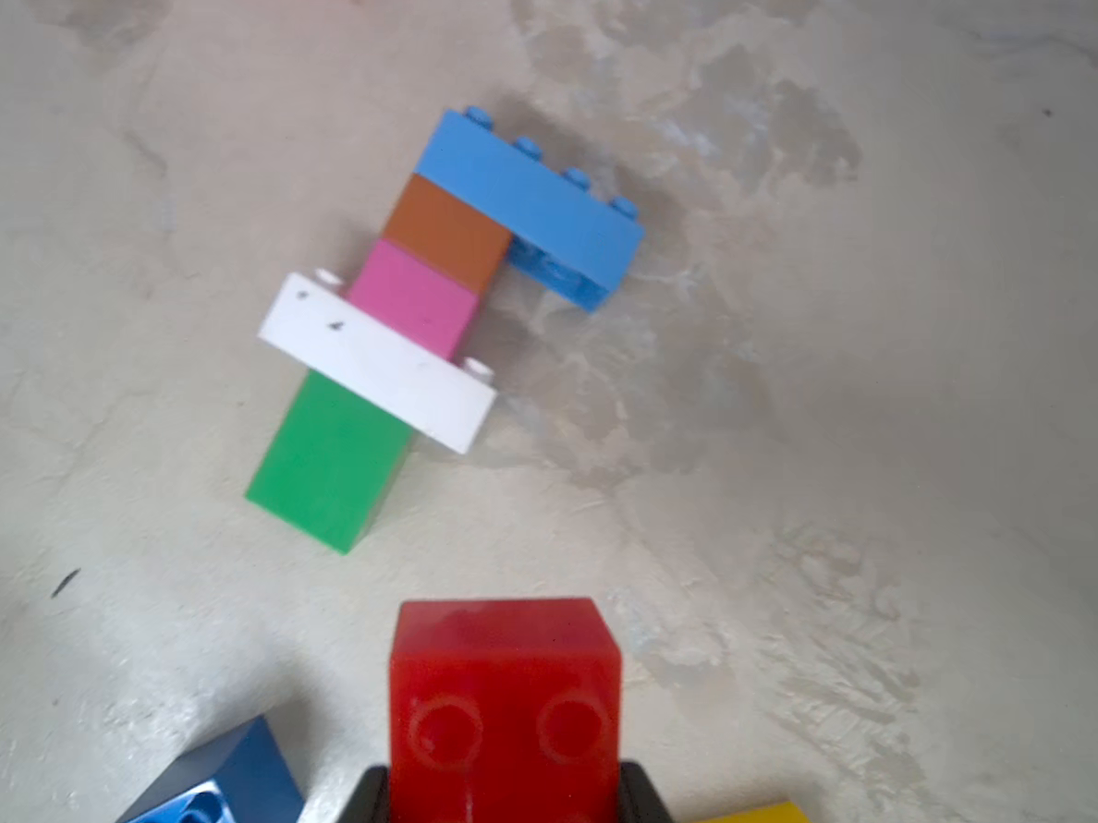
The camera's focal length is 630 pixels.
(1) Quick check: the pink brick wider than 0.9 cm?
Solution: yes
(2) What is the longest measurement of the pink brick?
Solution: Along its longest axis, the pink brick measures 3.2 cm.
